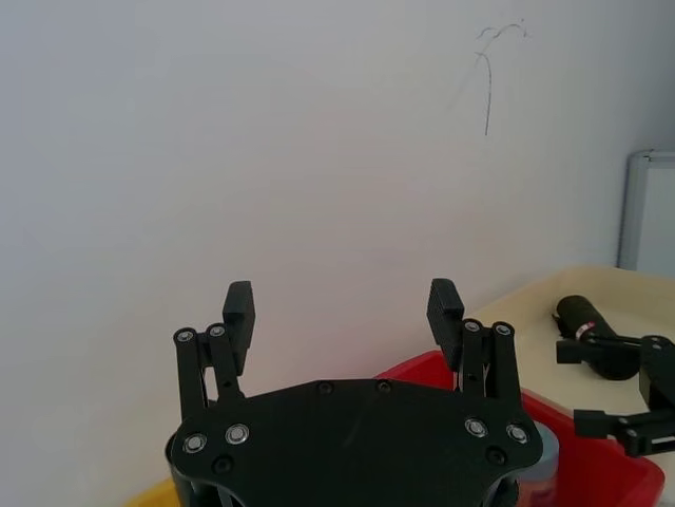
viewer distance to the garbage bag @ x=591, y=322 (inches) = 24.0
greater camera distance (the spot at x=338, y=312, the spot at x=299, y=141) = spot at x=338, y=312
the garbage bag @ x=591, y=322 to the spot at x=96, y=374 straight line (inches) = 25.0
